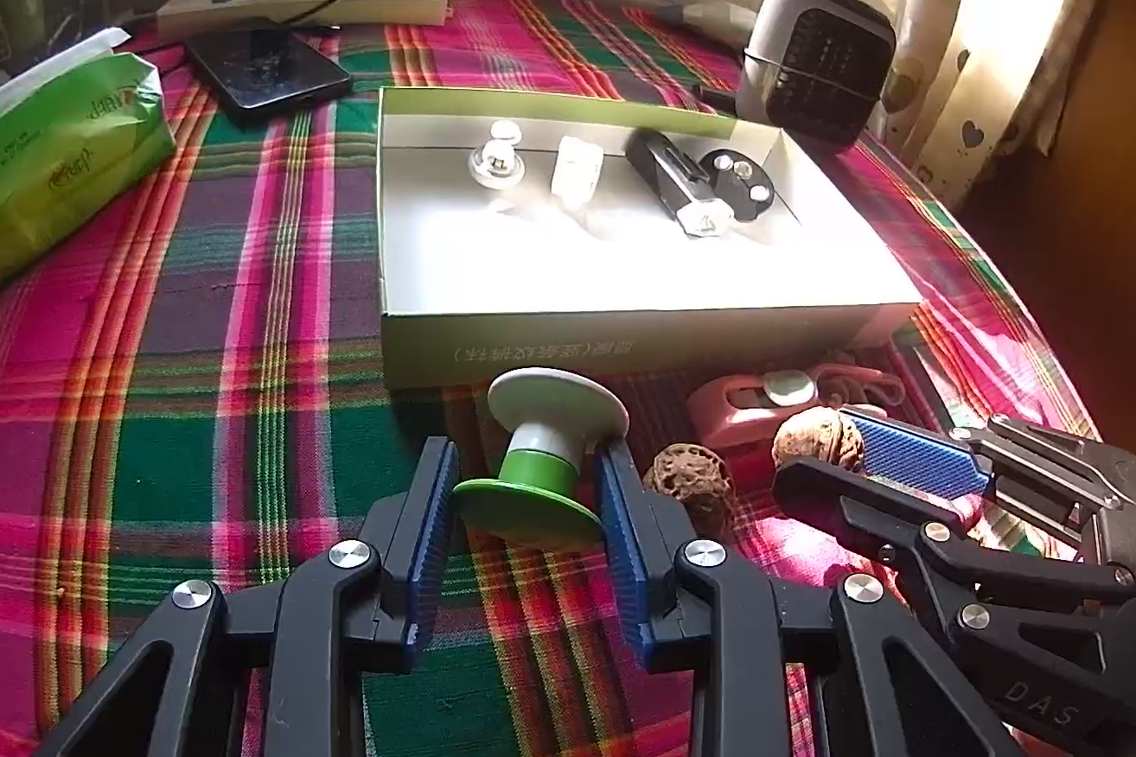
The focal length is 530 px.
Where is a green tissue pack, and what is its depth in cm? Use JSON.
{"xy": [94, 155], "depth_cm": 17.7}
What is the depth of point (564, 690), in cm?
11.8
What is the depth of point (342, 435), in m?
0.16
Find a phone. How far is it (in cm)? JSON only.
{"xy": [263, 73], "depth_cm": 28.0}
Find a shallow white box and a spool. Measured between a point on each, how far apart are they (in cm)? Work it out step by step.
Shallow white box: at (493, 284), depth: about 20.7 cm
Spool: at (556, 413), depth: about 11.5 cm
Difference across the image: about 3.9 cm
Depth difference = 20.7 - 11.5 = 9.2 cm
Distance = sqrt(difference across the image^2 + depth difference^2) = sqrt(3.9^2 + 9.2^2) = 10.0 cm
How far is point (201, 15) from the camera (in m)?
0.33
